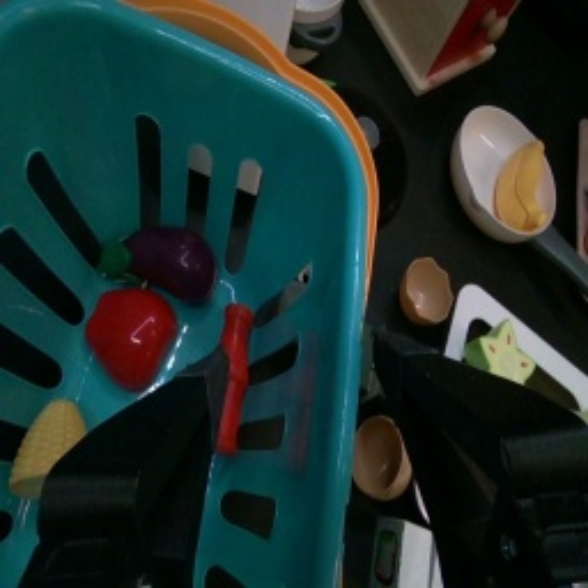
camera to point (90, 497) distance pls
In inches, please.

Point (90, 497) sits about 2.7 inches away.

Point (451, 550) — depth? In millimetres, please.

The camera is 99 millimetres from point (451, 550).

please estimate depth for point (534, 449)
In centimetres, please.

7.2 centimetres or so.

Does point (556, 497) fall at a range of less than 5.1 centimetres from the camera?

no

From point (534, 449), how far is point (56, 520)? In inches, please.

roughly 3.7 inches

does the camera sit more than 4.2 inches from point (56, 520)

no

